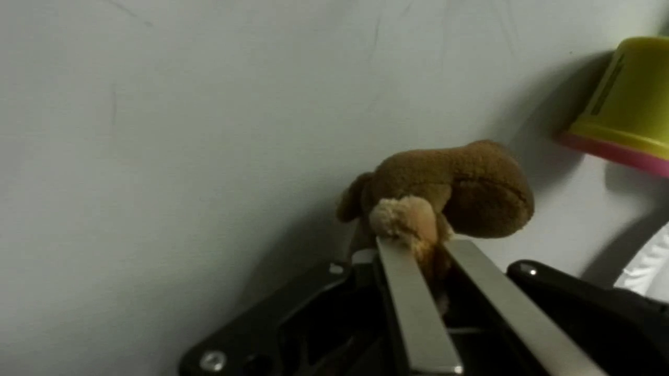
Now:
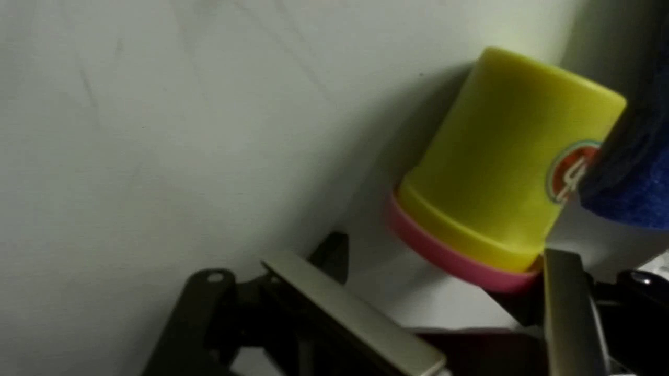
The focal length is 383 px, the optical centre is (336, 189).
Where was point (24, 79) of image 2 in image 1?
[344, 27]
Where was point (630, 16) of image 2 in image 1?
out of view
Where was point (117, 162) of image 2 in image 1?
[369, 96]
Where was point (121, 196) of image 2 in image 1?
[359, 124]
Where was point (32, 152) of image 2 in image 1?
[320, 81]
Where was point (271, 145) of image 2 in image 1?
[470, 97]
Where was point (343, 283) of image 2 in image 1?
on the gripper
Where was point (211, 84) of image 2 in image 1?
[452, 48]
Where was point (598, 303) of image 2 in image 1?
on the gripper
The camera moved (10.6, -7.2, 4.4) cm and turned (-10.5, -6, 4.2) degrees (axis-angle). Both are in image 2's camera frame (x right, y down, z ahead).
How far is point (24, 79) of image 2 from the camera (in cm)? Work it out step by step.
Match in image 1: (344, 27)
Lens distortion: small
With the camera's turn undone = (344, 27) rotated by (10.5, 6, -4.2) degrees = (371, -67)
Shift in x = 371 - 24 = 347 px
Pixels from centre = 371 - 336 = 35 px
Depth = (focal length * move right - pixels from centre * move ahead) / shift = (383 * 10.6 - 35 * 4.4) / 347 = (4059.8 - 154) / 347 = 3905.8 / 347 = 11.3 cm
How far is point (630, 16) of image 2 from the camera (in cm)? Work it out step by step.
Match in image 1: out of view, so can't triangulate
Depth by eye ~ 11.6 cm
